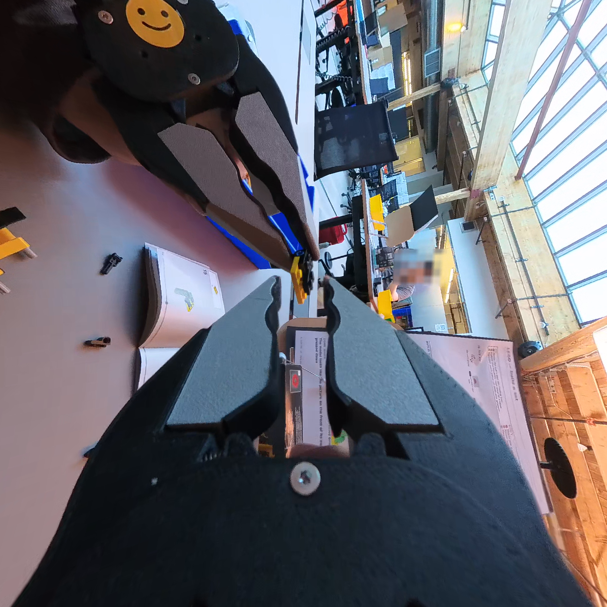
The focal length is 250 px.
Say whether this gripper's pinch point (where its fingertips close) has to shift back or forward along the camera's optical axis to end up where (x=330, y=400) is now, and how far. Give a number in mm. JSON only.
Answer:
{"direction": "back", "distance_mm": 77}

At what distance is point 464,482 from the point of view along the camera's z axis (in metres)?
0.053

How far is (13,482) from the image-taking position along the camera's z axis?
177mm

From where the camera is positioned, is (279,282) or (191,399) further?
(279,282)

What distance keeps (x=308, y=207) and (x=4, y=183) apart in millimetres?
231

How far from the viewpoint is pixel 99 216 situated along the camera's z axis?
0.813 feet

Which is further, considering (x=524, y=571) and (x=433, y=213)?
(x=433, y=213)

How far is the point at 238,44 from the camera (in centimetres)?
14.6

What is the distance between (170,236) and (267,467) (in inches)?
13.20

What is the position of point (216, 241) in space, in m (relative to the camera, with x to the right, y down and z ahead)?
(-0.136, -0.097, 0.399)

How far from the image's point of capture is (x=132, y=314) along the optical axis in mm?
266

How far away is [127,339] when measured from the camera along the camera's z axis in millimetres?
259

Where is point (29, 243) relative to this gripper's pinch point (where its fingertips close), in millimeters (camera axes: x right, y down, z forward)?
(-214, -33, 46)

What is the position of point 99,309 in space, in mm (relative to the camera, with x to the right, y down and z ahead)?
(-191, 6, 238)

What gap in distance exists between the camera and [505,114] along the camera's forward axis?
4964 mm

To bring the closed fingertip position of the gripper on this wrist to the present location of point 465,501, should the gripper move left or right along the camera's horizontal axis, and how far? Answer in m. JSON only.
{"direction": "right", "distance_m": 0.030}

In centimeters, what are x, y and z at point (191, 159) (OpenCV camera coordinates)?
(-5.9, -7.5, 13.4)

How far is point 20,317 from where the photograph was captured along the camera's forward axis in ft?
0.624

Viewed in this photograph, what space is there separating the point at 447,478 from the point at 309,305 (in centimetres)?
67.2

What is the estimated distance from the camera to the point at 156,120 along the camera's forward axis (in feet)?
0.423

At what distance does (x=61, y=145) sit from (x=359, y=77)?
3834 millimetres

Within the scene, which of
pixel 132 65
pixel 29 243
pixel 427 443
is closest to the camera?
pixel 427 443

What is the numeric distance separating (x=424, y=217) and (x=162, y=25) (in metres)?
2.124

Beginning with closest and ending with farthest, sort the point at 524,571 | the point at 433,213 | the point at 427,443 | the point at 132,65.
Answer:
the point at 524,571 < the point at 427,443 < the point at 132,65 < the point at 433,213

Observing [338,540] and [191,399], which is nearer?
[338,540]

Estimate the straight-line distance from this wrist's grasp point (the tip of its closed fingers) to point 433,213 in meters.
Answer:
2.052

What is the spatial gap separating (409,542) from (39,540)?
287mm
